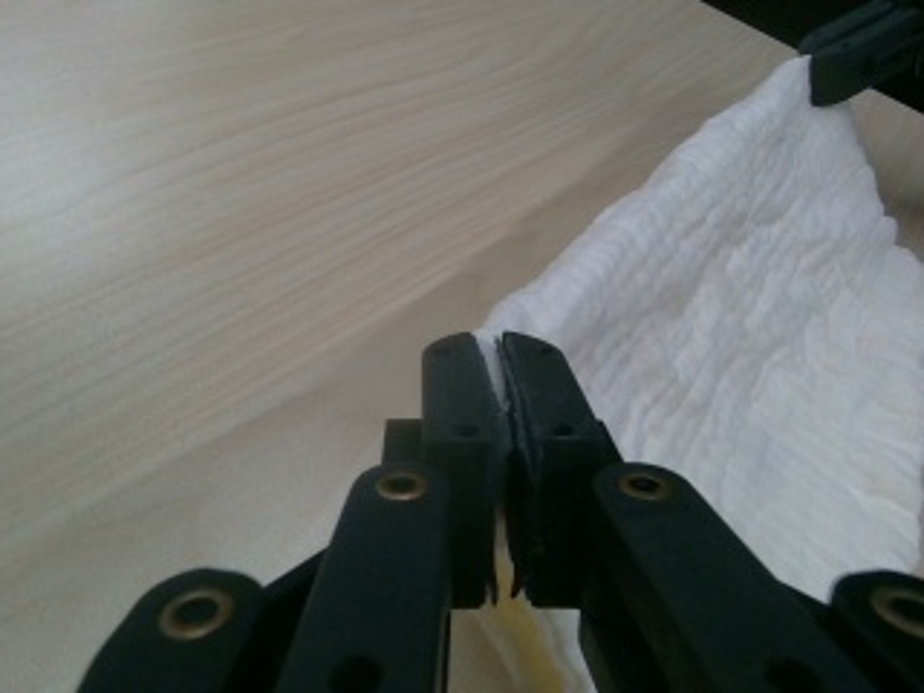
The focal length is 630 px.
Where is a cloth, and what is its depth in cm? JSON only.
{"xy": [740, 310], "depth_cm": 23.3}
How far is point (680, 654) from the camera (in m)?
0.05
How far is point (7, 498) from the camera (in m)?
0.14
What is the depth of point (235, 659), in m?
0.05
